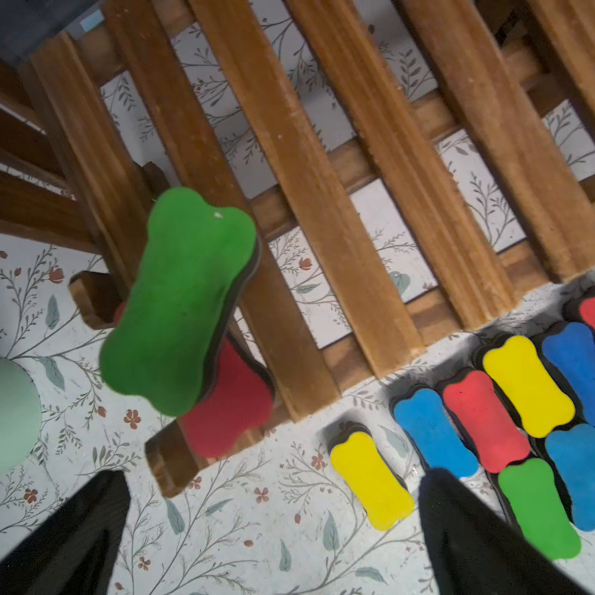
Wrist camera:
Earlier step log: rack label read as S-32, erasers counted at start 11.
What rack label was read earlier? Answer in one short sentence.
The rack label was read as S-32.
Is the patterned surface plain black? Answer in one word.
No
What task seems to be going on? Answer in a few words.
Moving or stacking colourful erasers.
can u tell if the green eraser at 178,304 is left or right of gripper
left
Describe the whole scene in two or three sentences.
A wooden slatted rack stands on a white surface with a floral pattern, with a green and a red bone-shaped eraser at its left end. More erasers in blue, red, yellow and green lie on the surface at the lower right. Dark gripper fingers show at the bottom edge, and part of a pale green object is visible at the left.
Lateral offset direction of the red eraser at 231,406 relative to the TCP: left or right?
left
